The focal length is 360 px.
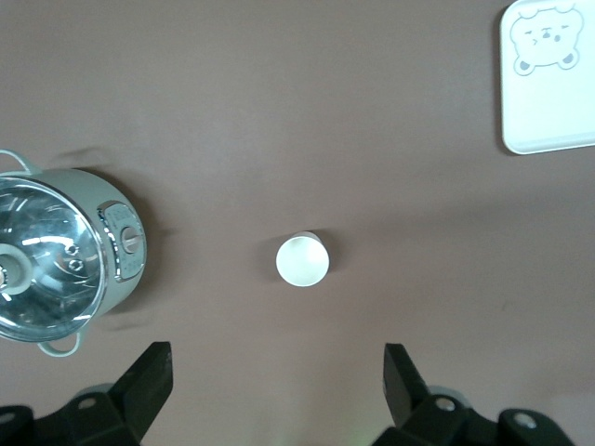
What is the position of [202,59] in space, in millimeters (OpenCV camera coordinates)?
(-153, -261, 559)

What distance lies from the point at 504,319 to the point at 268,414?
0.462 m

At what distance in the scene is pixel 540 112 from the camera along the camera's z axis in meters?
0.548

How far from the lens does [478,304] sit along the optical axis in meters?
0.616

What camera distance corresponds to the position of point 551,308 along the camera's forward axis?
2.006 ft

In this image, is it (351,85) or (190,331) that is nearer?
(351,85)

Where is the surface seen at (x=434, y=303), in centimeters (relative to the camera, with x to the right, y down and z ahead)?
(23.1, 13.2, 61.9)

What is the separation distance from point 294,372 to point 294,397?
0.052 metres

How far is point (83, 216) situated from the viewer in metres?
0.481

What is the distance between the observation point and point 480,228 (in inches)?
23.23

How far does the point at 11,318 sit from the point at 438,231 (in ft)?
2.169

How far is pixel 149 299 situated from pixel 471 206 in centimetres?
57.7

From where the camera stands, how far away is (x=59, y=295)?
535 millimetres

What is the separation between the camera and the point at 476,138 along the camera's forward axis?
0.563 metres

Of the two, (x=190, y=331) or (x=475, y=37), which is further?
(x=190, y=331)

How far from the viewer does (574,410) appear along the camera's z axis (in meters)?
0.646

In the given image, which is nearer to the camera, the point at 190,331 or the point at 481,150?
the point at 481,150
